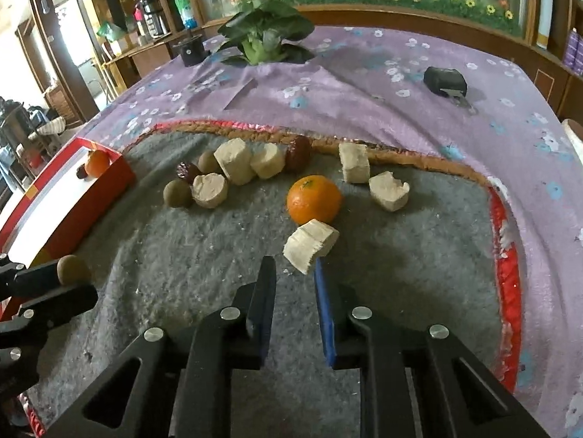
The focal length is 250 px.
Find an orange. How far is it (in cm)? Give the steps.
Location: (315, 197)
Edges: (286, 201), (342, 198)
Apparent span = √((342 − 286)² + (201 − 198)²) = 56 px
True span ≈ 3.3 cm
Distance = focal length × true span / apparent span = 250 × 3.3 / 56 = 14.7 cm
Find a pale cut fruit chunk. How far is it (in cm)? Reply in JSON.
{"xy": [390, 191], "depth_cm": 15.0}
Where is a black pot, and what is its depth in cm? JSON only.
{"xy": [190, 49], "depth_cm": 44.9}
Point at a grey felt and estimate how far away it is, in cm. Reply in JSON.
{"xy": [419, 264], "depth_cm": 12.9}
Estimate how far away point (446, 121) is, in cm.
21.6
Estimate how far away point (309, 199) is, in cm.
14.3
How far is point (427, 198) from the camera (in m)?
0.15
